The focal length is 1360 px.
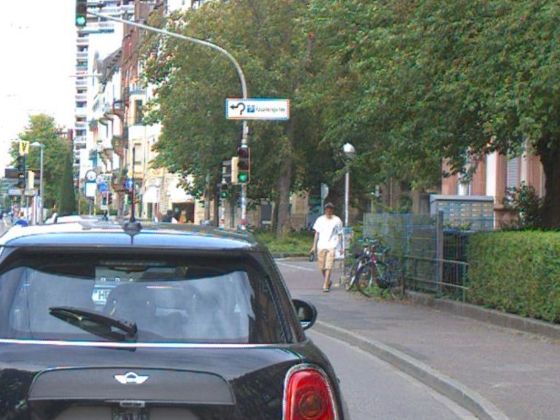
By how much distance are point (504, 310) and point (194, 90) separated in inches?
1330

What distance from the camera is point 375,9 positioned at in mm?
19697

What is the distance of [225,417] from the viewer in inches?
176

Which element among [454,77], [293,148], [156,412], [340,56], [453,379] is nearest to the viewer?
[156,412]

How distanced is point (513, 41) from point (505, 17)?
32 centimetres

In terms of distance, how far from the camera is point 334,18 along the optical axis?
71.2 feet

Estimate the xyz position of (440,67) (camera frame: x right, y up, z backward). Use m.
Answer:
(2.09, 1.79, -18.24)

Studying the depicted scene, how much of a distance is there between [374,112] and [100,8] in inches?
545

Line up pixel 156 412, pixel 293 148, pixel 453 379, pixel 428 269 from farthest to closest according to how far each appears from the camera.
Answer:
pixel 293 148 > pixel 428 269 > pixel 453 379 > pixel 156 412

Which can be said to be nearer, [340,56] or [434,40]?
[434,40]

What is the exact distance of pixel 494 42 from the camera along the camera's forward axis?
1741cm

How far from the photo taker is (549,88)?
17512mm

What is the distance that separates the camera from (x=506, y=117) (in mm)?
17471

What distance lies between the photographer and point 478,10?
18423mm

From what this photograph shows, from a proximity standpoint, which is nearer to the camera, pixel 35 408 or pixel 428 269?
pixel 35 408

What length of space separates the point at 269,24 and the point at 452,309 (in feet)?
113

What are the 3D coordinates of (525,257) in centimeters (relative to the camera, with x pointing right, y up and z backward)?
(314, -59, -1806)

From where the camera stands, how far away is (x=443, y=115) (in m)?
18.5

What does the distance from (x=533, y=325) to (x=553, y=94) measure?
2806 mm

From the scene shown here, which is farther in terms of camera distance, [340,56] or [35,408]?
[340,56]

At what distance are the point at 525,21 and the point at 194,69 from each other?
1428 inches

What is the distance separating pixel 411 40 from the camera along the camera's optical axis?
61.4 ft

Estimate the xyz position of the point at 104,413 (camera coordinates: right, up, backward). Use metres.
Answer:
(-0.59, -0.66, -4.58)
